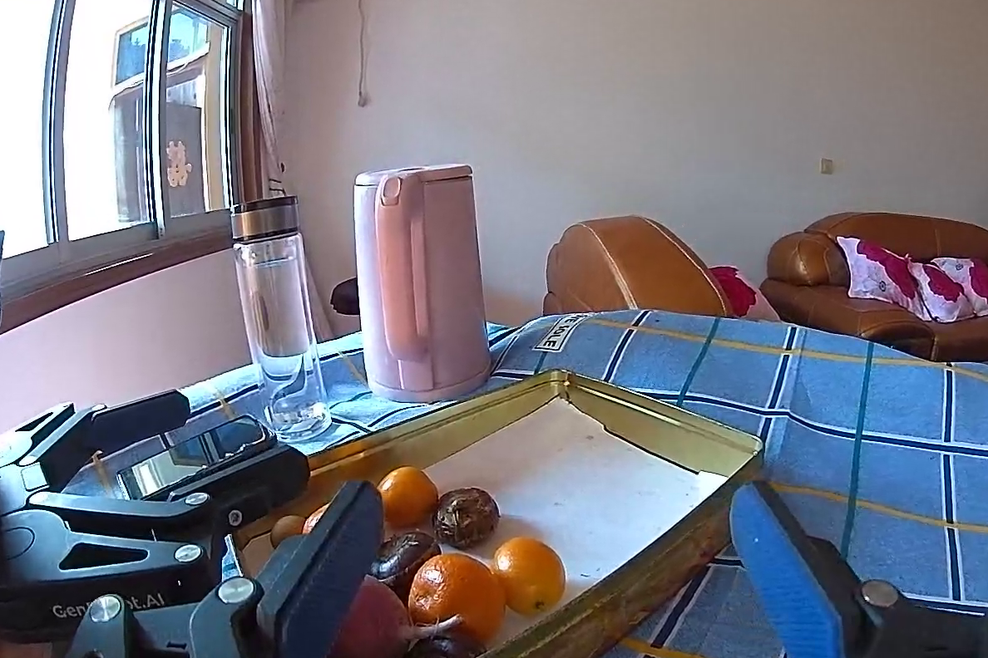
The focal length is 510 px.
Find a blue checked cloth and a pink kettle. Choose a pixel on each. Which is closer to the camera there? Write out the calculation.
Blue checked cloth: at (966, 485), depth ≈ 26.9 cm
Pink kettle: at (417, 245), depth ≈ 43.3 cm
Compare the depths: 26.9 < 43.3
Closer: blue checked cloth
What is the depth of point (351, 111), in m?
2.237
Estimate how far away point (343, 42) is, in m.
2.105
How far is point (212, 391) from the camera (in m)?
0.448
